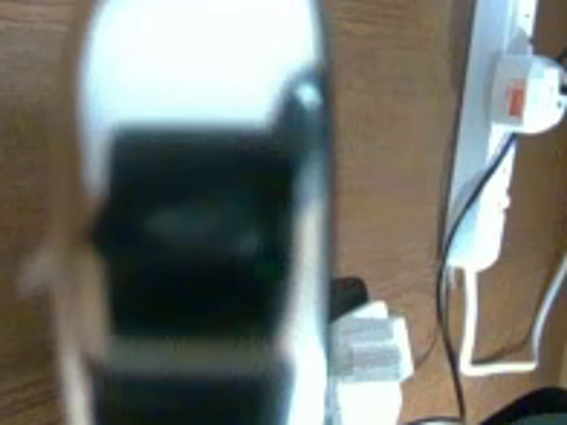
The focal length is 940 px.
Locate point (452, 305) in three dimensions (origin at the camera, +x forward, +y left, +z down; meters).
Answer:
(0.727, -0.129, 0.072)

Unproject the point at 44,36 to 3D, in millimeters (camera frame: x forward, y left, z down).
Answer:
(332, 84, -61)

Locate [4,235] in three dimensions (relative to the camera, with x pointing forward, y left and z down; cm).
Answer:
(32.8, 9.9, 0.8)

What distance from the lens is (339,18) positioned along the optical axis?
0.508 metres

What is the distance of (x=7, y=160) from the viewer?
32.5cm

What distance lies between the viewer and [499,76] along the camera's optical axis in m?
0.653

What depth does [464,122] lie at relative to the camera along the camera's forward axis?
0.673m

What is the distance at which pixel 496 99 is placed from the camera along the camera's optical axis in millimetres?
652

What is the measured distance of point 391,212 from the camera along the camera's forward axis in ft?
1.986

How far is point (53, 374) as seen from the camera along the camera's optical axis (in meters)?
0.358

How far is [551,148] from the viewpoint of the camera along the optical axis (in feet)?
2.894

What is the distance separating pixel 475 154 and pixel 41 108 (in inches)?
15.76

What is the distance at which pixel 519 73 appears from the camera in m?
0.643
